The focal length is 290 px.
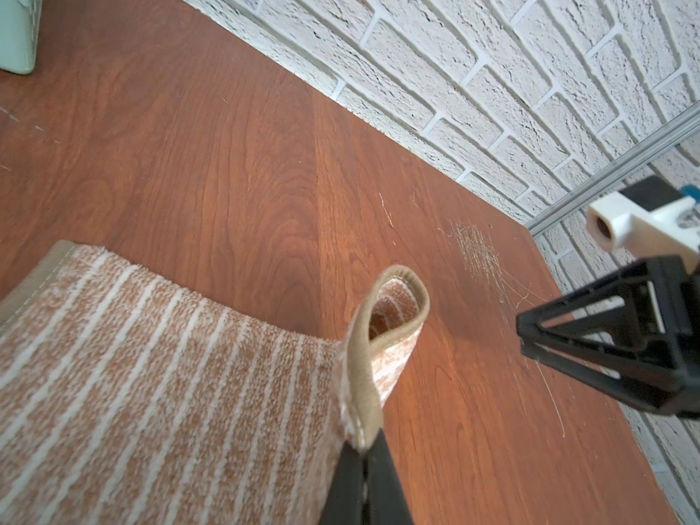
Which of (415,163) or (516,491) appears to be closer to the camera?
(516,491)

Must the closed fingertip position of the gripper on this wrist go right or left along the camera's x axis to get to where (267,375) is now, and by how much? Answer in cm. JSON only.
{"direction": "left", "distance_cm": 5.7}

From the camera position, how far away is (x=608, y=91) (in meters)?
0.49

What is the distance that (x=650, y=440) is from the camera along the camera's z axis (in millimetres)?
471

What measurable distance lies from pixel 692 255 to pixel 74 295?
34.7 cm

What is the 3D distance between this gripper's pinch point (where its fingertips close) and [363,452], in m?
0.02

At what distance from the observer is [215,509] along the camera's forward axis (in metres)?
0.14

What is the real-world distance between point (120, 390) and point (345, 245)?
188 millimetres

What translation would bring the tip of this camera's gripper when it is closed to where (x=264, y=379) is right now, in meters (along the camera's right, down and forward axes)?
(-0.058, 0.016, 0.088)

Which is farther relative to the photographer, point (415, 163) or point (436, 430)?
point (415, 163)

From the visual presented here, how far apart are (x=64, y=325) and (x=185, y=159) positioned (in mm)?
135

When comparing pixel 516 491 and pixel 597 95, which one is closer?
pixel 516 491

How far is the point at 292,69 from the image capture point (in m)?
0.44

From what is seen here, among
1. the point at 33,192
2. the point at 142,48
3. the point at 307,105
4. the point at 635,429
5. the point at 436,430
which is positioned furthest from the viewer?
the point at 635,429

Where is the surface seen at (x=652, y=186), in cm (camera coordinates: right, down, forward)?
(22.2, -5.2, 20.2)

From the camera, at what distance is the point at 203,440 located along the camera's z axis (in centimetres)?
15.2

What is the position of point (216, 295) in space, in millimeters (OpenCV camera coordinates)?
(-85, 20, 194)

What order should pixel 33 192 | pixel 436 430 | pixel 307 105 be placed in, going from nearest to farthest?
pixel 33 192 < pixel 436 430 < pixel 307 105

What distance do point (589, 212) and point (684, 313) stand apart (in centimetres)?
10.0

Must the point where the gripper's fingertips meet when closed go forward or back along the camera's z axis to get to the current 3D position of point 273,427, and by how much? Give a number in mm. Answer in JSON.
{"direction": "forward", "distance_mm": 78}

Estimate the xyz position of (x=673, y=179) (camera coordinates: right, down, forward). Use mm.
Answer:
(632, -151, 534)

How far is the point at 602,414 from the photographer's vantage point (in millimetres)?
406

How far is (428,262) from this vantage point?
0.35 m

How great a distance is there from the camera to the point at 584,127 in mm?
544

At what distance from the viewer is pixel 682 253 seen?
173 mm

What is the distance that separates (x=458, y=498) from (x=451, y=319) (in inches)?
5.99

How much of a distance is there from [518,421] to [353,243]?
0.796 ft
